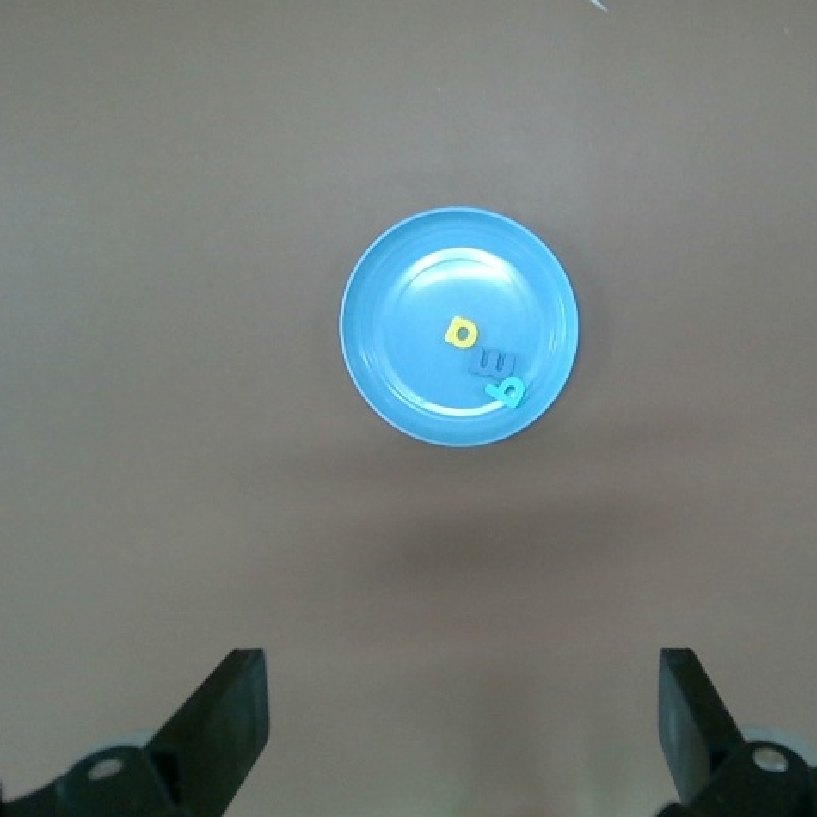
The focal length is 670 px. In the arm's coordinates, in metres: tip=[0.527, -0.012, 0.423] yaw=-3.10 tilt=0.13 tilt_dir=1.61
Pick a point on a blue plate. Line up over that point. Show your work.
Blue plate: pixel (410, 320)
Where the gripper would land: (495, 380)
Offset right in the image: about -0.071 m
Offset up in the image: about 0.053 m
Image right, in the arm's axes = (cos(yaw), sin(yaw)) = (cos(-3.10), sin(-3.10)) = (-0.999, -0.042)
Image up, in the arm's axes = (-sin(yaw), cos(yaw)) = (0.042, -0.999)
Move = offset right * image right + offset up * image up = -0.071 * (-0.999, -0.042) + 0.053 * (0.042, -0.999) = (0.073, -0.050) m
Goal = tip + move = (0.527, -0.012) + (0.073, -0.050) = (0.600, -0.062) m
Length of the move = sqrt(0.073^2 + (-0.050)^2) = 0.088 m
Lined up already (within 0.02 m)? 0.088 >= 0.02, so no
